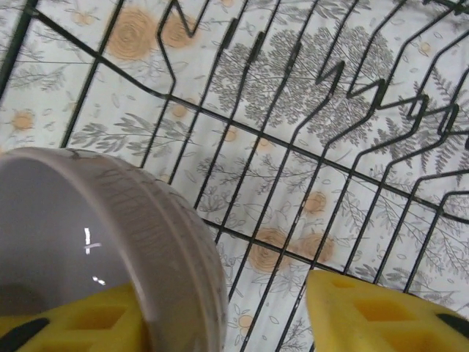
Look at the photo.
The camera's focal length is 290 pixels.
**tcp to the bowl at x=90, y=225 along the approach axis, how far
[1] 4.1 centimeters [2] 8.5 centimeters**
1

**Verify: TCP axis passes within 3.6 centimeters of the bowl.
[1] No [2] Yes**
1

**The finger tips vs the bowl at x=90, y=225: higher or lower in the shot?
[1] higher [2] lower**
2

